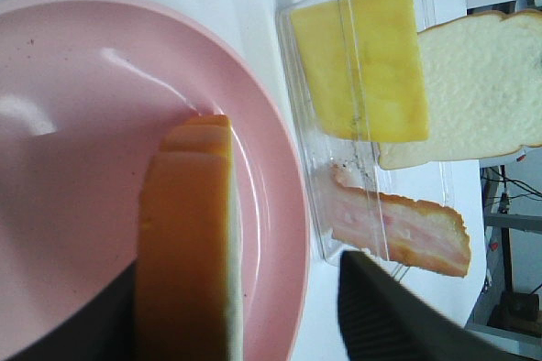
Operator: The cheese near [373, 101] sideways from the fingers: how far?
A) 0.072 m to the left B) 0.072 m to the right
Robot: B)
